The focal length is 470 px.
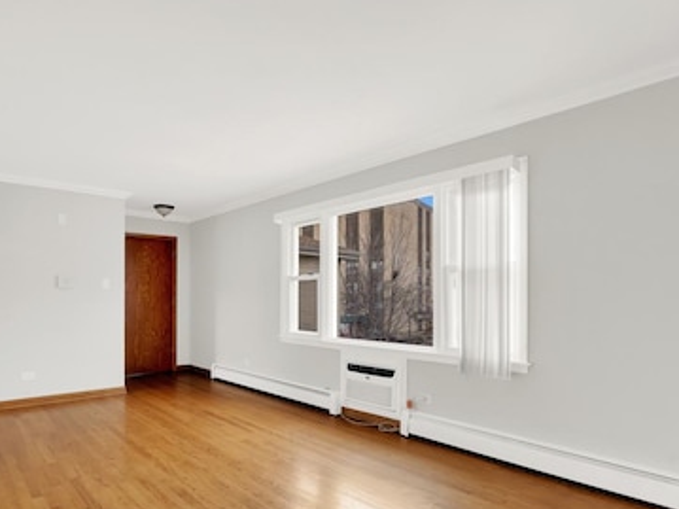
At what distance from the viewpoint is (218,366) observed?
637cm

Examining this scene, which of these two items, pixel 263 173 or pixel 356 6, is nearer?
pixel 356 6

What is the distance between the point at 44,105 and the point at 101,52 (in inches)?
37.4

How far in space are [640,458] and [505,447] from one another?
30.6 inches

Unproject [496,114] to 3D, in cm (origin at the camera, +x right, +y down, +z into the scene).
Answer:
(105, -94, 354)

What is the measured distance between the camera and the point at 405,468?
10.6 ft

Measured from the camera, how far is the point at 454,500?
2.73 m

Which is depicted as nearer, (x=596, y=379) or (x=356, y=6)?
(x=356, y=6)

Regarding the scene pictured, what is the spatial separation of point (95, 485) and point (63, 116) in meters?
2.55

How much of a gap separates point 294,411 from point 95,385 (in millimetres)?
2440

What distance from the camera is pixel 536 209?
3425mm

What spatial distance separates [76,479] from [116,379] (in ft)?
9.11

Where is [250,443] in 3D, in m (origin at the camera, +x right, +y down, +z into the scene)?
(-0.74, 1.56, 3.63)

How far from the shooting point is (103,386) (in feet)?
17.0

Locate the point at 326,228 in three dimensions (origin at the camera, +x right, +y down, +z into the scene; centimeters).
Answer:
(-18, -25, 500)

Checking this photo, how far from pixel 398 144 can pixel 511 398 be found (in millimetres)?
2188

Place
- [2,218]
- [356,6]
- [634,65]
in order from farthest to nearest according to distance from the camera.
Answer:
1. [2,218]
2. [634,65]
3. [356,6]

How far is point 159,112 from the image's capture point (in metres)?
3.25

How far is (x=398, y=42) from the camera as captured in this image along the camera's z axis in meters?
2.55

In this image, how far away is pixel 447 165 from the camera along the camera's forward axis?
3.95 meters

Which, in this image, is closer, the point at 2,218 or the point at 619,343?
the point at 619,343

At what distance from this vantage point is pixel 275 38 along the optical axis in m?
2.44

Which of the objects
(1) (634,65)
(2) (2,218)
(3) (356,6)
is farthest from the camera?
(2) (2,218)
